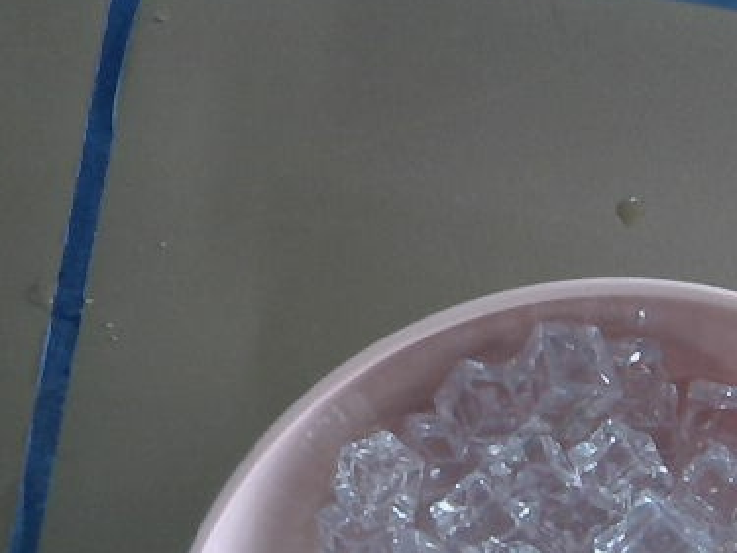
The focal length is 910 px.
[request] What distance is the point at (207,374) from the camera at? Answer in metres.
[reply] 0.303 m.
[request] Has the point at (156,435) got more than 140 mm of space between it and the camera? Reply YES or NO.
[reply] YES
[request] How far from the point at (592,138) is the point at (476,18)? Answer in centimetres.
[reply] Around 5.3 cm.
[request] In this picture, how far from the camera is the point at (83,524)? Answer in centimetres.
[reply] It's roughly 31.1 cm from the lens.
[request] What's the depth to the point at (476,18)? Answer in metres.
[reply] Depth: 0.285 m.
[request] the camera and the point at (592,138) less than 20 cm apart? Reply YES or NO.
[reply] NO
